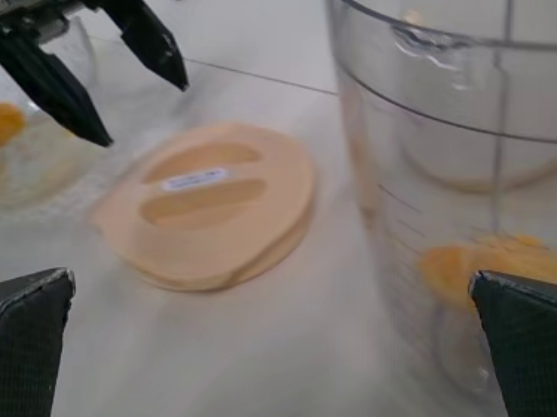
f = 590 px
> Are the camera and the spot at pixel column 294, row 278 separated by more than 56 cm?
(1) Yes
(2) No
2
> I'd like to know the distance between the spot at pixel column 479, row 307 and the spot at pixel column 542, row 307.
1.9 cm.
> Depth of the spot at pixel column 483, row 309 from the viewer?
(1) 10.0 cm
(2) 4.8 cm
1
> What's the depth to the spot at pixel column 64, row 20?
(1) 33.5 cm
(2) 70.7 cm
1
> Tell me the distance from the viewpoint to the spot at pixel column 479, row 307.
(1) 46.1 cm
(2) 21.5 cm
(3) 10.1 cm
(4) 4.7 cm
3
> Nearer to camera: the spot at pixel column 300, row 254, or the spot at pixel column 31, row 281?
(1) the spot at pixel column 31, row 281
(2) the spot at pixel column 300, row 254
1
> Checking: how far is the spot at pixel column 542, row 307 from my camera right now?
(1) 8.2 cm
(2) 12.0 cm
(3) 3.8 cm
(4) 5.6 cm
1
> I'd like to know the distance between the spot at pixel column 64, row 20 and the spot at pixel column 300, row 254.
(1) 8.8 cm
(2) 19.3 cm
2
